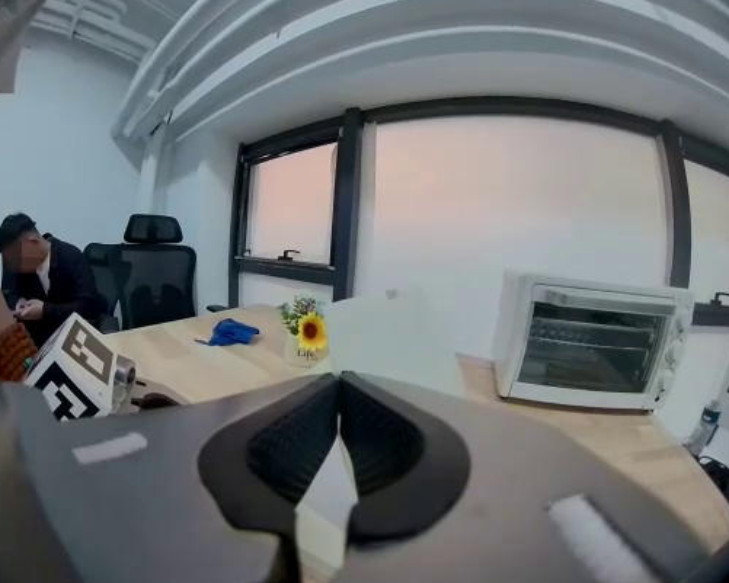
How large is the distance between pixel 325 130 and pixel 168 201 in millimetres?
1445

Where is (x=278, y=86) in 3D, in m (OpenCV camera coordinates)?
(-0.410, -1.025, 0.766)

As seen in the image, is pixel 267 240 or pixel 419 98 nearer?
pixel 419 98

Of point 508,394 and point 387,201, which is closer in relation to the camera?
point 508,394

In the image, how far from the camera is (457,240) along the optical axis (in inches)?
36.62

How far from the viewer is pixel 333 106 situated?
2.909 feet

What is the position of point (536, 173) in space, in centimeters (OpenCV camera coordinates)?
(76.1, -48.1, 75.2)

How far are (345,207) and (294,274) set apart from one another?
1.619 ft

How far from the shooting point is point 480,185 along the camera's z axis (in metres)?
0.852

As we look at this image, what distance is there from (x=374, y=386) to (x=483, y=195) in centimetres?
102.4

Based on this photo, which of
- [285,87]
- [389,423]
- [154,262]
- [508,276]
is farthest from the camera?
[154,262]

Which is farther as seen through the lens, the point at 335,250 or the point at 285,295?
the point at 285,295

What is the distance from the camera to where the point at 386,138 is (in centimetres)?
95.6

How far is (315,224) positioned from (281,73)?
863mm

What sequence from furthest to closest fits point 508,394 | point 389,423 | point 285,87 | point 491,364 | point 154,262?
point 154,262
point 285,87
point 491,364
point 508,394
point 389,423

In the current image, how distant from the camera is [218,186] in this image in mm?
1167

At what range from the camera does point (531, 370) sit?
376 mm

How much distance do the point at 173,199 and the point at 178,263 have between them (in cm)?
69.6

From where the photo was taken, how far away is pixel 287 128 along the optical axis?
1081 millimetres

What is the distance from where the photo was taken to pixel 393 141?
948 mm

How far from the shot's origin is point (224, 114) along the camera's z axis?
0.924m

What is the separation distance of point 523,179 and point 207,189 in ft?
5.745

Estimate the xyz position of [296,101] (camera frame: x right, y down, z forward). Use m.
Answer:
(-0.324, -0.949, 0.819)
